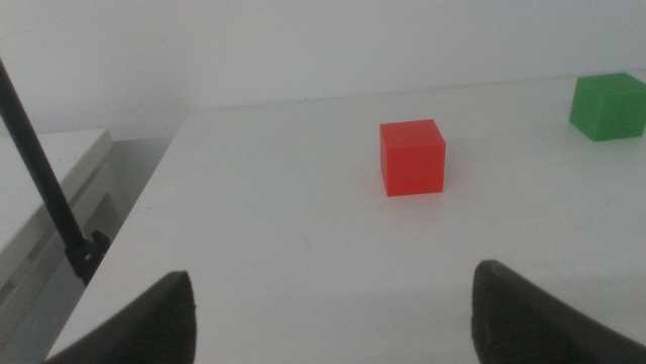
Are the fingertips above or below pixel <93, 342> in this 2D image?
Above.
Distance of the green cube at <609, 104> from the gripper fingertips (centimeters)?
About 43.4 cm.
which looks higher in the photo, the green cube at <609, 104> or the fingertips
The green cube at <609, 104>.
